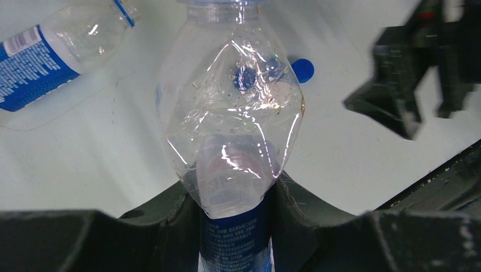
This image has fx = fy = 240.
**To slide the bottle at <67, 45> away from the centre of the photo, which side of it should you push on, left or right?
(A) left
(B) right**
(B)

**Which direction should a lid resting on the round blue plastic cap at <303, 67> be shifted in the image to cover the bottle at <67, 45> instead, right or left?
(A) right
(B) left**
(B)

